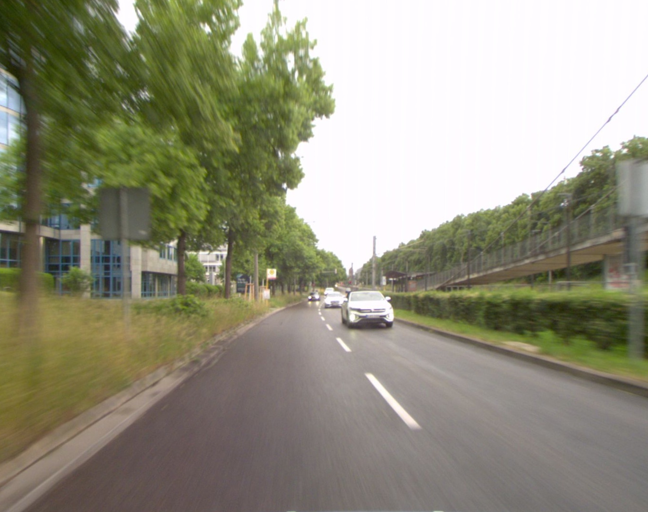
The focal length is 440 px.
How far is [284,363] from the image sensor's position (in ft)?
30.2

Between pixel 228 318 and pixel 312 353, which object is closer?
pixel 312 353

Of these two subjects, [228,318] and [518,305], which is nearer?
[518,305]

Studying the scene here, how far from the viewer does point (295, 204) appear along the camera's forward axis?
47.6 meters

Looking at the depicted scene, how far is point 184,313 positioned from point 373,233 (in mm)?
22690

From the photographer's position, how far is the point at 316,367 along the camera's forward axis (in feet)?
28.5

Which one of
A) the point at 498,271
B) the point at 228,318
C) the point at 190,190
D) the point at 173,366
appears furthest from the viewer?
the point at 498,271

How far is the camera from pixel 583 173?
62690 millimetres

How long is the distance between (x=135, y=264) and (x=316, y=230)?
23360 mm

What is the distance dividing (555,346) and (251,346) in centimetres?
774

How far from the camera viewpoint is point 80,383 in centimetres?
472

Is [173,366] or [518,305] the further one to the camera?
[518,305]

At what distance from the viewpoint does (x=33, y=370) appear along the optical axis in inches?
164

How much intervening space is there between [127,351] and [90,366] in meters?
1.91

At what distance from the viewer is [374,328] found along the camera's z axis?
16396 mm

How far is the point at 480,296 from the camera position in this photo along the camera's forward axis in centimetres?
1636

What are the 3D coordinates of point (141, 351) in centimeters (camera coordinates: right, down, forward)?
(-328, 171, 743)

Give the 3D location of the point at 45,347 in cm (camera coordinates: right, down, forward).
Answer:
(-325, 106, 475)

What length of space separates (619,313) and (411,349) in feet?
14.4

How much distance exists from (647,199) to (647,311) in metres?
2.33

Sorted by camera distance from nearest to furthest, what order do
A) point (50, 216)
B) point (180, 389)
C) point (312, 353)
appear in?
1. point (180, 389)
2. point (312, 353)
3. point (50, 216)

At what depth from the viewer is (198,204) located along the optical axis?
10789 millimetres

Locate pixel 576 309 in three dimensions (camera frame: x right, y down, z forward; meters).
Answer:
(5.81, 1.28, 10.54)
